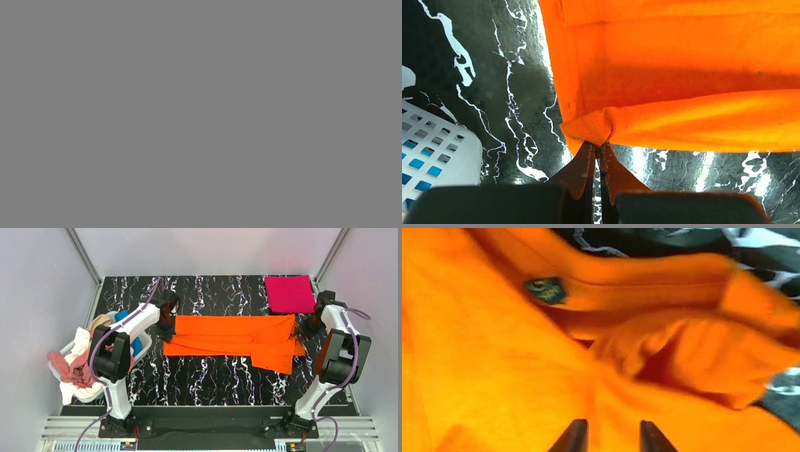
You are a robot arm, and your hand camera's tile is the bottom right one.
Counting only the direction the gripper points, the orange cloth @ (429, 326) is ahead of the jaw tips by 6.0 cm.
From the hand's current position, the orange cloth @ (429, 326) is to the left.
